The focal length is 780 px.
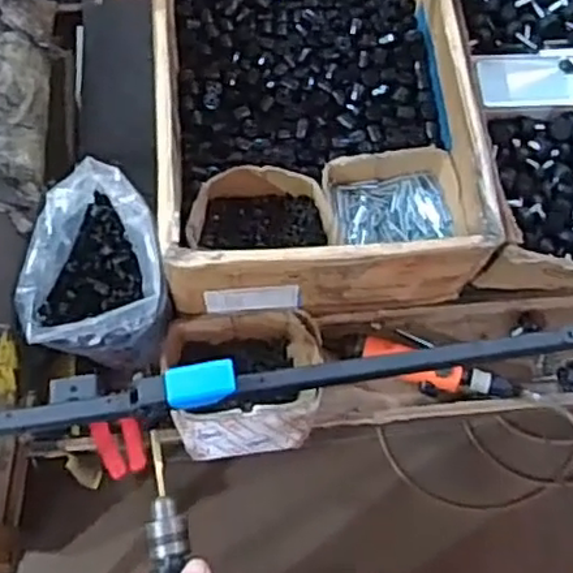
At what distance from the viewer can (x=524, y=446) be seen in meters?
1.54

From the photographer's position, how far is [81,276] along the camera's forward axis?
83.0cm

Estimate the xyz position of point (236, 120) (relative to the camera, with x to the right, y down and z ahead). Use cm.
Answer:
(-6.4, -21.2, 97.4)

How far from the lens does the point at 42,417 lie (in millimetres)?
655

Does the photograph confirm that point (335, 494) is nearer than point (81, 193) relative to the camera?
No

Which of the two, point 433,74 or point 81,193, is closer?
point 81,193

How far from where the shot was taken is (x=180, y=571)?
0.64m

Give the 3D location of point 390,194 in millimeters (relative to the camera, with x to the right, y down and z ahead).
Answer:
(129, -115, 958)

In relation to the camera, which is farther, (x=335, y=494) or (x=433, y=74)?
(x=335, y=494)

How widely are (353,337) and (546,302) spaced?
0.883 ft

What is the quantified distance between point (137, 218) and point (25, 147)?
5.62 inches

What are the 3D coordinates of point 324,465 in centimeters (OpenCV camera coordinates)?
(7.4, 33.8, 155.8)

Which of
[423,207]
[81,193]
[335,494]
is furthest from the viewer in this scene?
[335,494]

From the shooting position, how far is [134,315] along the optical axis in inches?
30.87

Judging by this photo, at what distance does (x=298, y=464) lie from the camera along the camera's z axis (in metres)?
1.55

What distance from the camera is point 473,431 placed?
155.6 cm

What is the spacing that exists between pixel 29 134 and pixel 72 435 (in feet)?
1.09

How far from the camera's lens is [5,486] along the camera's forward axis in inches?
55.19

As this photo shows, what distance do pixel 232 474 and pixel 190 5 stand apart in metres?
0.90

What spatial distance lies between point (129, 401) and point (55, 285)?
0.22m

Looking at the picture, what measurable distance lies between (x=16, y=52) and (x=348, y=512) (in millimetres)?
1089

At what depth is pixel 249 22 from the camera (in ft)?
3.38

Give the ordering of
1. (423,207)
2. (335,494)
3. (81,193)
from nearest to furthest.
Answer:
(81,193)
(423,207)
(335,494)
